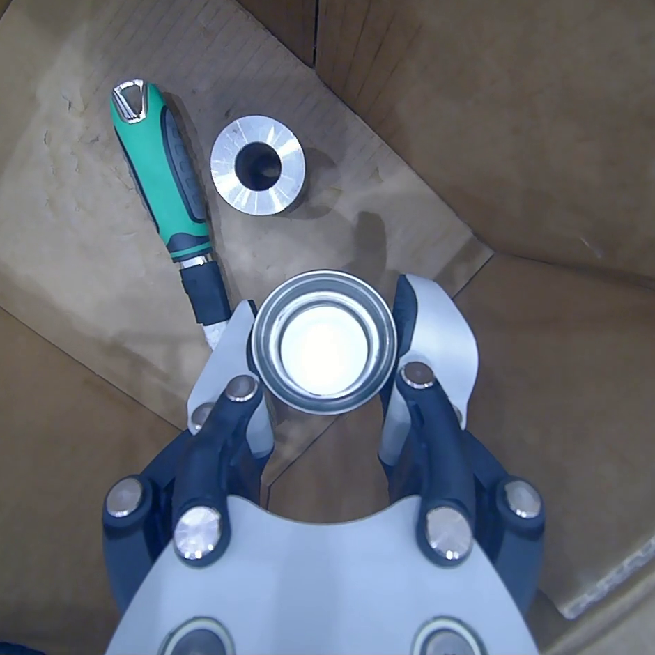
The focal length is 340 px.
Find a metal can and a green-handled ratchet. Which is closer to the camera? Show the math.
Metal can: pixel (323, 334), depth ≈ 8.9 cm
Green-handled ratchet: pixel (159, 161), depth ≈ 15.7 cm
Compare the depths: 8.9 < 15.7
Answer: metal can
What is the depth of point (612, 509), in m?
0.075
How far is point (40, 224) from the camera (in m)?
0.188
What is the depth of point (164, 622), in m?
0.048
